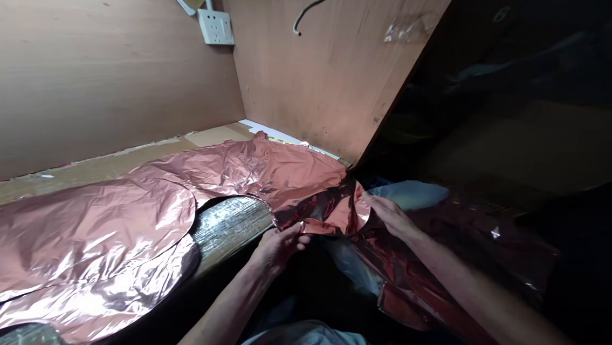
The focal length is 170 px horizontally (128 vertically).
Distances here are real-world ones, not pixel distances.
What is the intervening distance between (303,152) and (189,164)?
34.9 cm

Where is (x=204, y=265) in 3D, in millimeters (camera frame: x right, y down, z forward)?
(-178, 216, 286)

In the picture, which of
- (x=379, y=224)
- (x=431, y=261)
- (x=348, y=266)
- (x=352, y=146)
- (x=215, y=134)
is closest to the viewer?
(x=431, y=261)

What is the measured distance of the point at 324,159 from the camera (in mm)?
560

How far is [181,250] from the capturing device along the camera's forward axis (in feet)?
0.96

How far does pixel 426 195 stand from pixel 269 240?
1.443 feet

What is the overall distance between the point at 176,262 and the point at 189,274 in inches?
1.38

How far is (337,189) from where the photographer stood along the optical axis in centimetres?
43.3

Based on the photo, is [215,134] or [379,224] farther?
[215,134]

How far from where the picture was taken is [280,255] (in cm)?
28.1

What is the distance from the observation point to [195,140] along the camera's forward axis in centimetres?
59.8

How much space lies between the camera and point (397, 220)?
33.2 centimetres

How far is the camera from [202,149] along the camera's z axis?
545 mm

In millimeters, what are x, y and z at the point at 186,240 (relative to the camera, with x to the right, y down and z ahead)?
(-226, 170, 307)

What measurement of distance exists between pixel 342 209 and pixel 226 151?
42.9cm

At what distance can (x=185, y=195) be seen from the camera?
381 millimetres

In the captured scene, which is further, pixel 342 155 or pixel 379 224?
pixel 342 155

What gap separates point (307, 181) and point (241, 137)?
361 millimetres

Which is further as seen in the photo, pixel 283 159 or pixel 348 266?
pixel 283 159

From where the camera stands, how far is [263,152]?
558 mm

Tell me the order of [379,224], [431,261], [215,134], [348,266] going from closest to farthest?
[431,261]
[348,266]
[379,224]
[215,134]

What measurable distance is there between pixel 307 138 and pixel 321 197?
337 mm

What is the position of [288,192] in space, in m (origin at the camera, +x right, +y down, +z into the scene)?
(-0.044, 0.064, 0.409)
